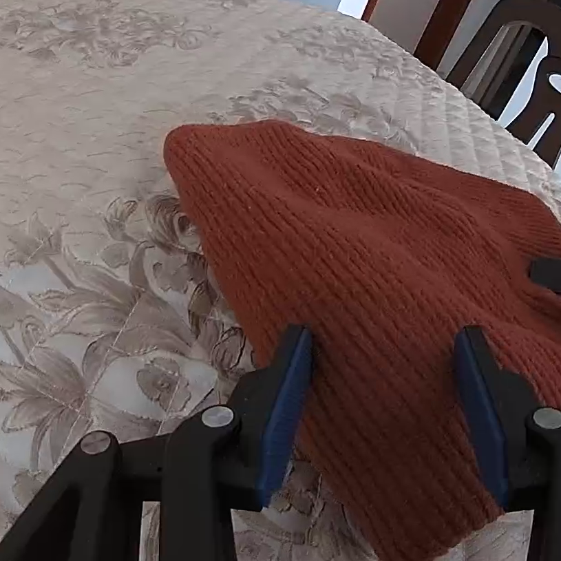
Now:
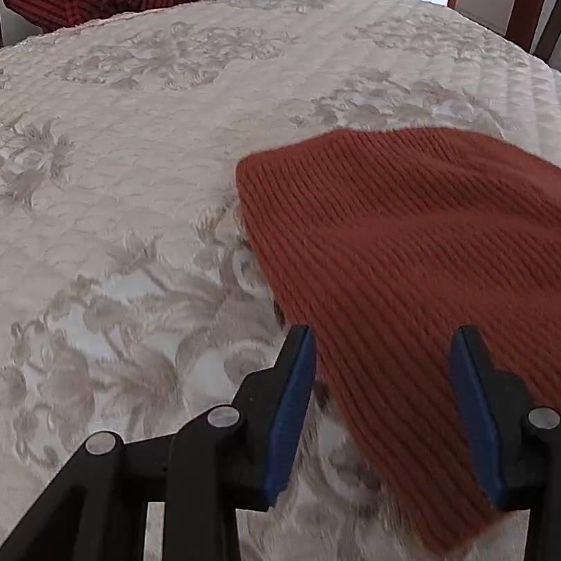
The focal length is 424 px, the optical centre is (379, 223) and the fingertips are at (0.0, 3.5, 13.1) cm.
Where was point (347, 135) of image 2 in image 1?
[284, 127]
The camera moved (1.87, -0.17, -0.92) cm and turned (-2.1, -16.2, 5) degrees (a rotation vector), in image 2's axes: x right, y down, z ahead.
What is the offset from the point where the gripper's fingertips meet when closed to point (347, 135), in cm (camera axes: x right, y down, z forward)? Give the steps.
In image 1: (284, 127)
Lens distortion: too large to triangulate
Depth ≈ 22.3 cm
Right of the camera = (x - centre x) × depth / focal length = (347 - 379) × 22.3 / 424 = -1.7 cm
Down from the camera = (y - centre y) × depth / focal length = (135 - 223) × 22.3 / 424 = -4.6 cm
From the fingertips = (right, down, depth) - fingertips = (-1.7, -4.6, 22.3) - (0.0, 3.5, 13.1) = (-1.7, -8.1, 9.2) cm
Between the fingers? no
